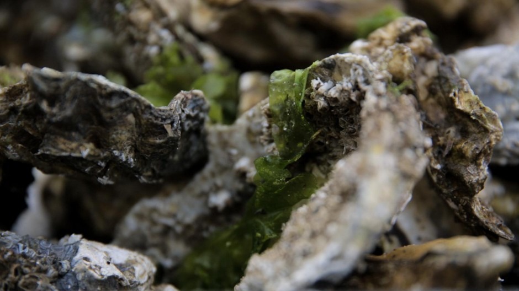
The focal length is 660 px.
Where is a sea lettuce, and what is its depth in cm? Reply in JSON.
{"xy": [191, 77], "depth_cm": 24.5}
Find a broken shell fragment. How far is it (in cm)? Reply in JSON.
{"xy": [444, 120], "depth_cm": 20.0}
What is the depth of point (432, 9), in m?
0.288
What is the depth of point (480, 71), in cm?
22.9
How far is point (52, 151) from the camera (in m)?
0.180
